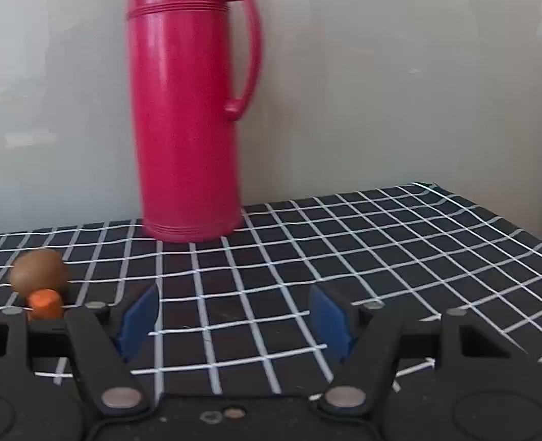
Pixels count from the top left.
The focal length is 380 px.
The surface at (428, 53) or the surface at (175, 293), farther from camera?
Answer:
The surface at (428, 53)
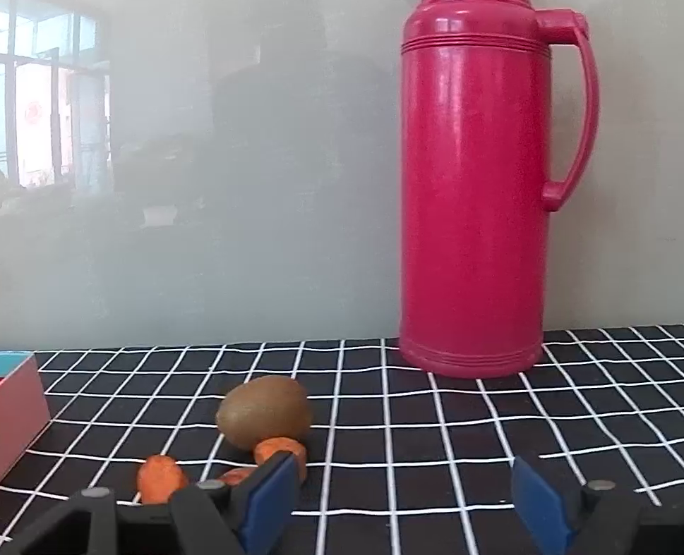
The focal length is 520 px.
The surface at (214, 5) or the surface at (22, 359), farther from camera?
Answer:
The surface at (214, 5)
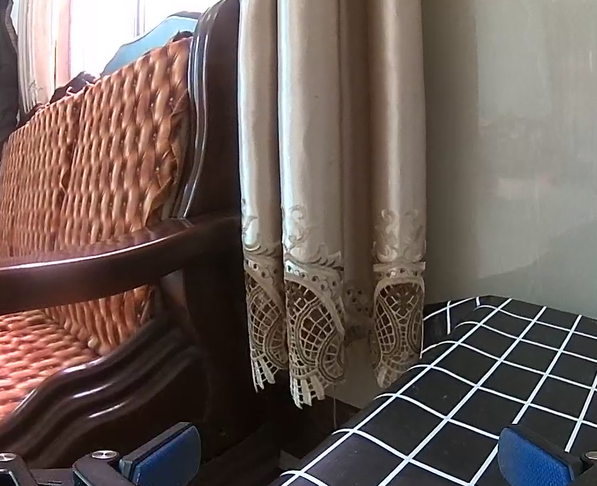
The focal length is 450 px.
The surface at (77, 261) or the surface at (390, 405), farther from camera?
Answer:
The surface at (77, 261)
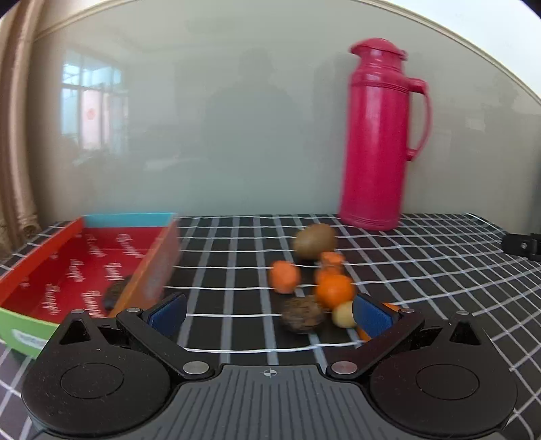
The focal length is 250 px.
The surface at (436, 111) or the surface at (82, 102), farther from camera?
Answer:
The surface at (436, 111)
